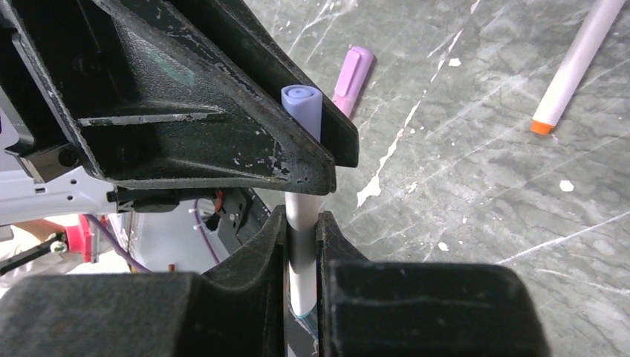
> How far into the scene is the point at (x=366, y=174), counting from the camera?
30 cm
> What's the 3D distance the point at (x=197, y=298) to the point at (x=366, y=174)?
27 cm
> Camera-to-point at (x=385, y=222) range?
29 cm
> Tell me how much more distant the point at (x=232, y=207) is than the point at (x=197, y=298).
43 cm
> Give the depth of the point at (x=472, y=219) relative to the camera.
24 cm
